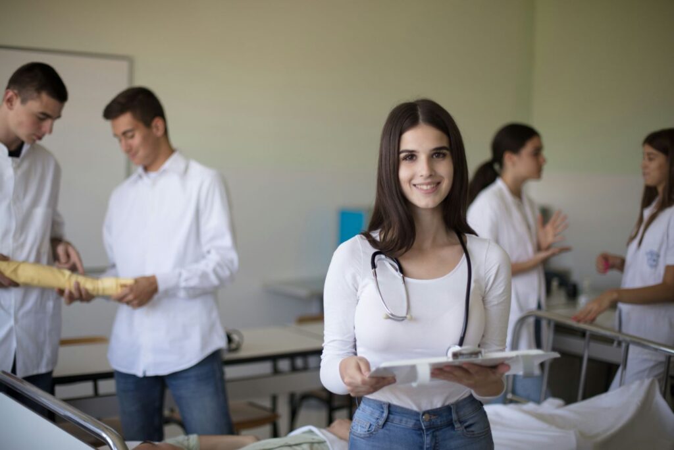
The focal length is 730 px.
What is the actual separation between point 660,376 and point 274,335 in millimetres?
2053

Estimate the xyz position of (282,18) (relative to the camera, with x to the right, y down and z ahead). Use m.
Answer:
(-0.43, -1.62, 5.75)

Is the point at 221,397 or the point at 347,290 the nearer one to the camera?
the point at 347,290

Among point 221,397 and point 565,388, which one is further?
point 565,388

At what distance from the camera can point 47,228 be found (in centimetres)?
282

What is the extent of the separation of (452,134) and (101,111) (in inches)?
149

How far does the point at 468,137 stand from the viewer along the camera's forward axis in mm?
6762

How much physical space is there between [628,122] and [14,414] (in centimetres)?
359

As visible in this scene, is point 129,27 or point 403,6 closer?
point 129,27

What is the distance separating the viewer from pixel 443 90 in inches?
261

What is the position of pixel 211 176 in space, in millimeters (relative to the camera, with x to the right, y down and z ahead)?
(-501, -195, 2934)

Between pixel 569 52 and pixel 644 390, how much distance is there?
9.68 ft

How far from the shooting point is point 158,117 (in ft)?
9.57

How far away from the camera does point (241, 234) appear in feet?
18.9

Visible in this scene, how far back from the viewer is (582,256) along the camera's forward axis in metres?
5.48

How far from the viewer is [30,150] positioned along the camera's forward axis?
2.75 meters

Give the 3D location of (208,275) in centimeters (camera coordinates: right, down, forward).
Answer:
(-49, 19, 282)

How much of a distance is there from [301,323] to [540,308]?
167 cm

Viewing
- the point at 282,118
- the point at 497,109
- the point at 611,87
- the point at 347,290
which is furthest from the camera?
the point at 497,109

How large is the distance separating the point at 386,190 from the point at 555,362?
350cm

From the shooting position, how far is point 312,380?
12.7ft

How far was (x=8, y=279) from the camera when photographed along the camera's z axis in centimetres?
256

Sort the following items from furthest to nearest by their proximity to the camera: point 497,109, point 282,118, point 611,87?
point 497,109 → point 282,118 → point 611,87
